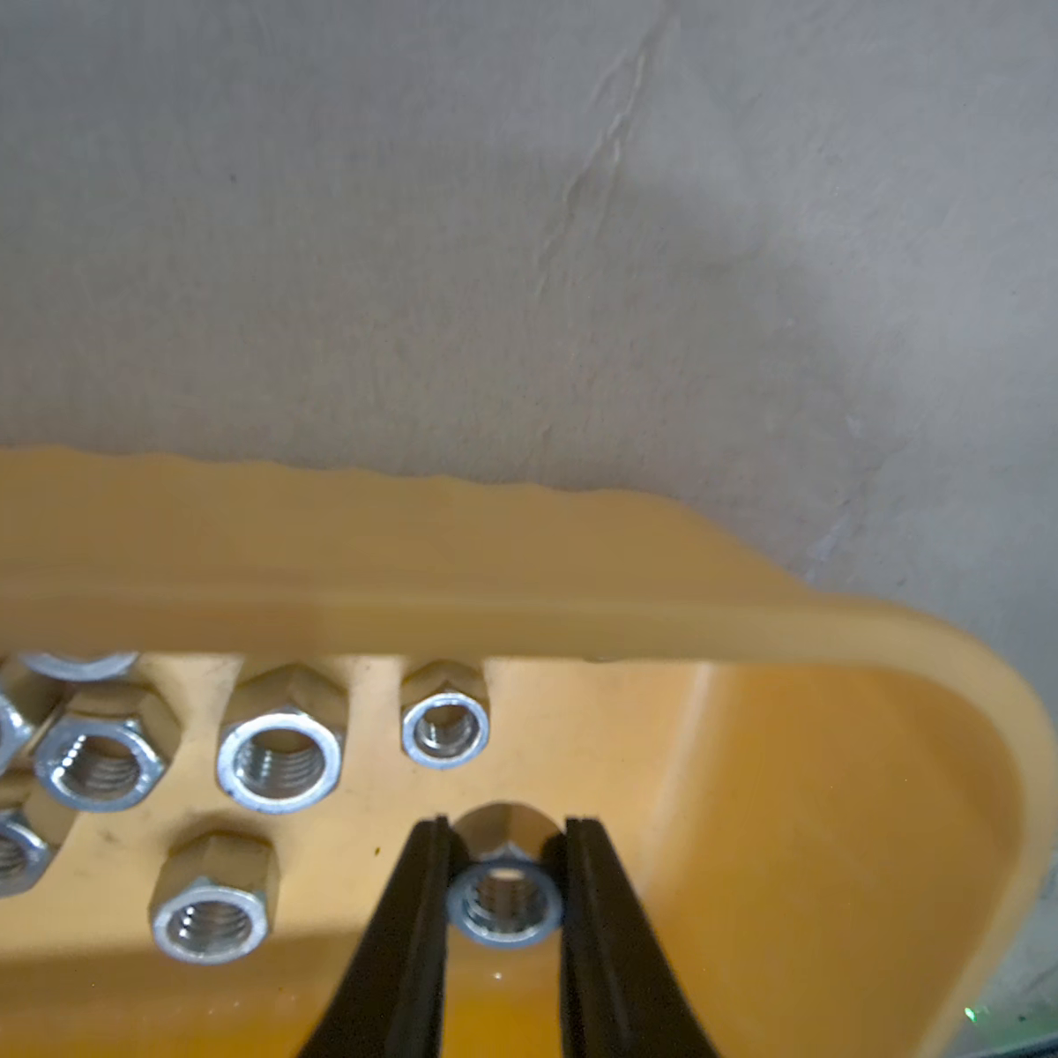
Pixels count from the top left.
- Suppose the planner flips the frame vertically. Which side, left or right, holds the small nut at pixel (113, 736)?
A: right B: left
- B: left
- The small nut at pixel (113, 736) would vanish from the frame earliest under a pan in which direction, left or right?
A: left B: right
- B: right
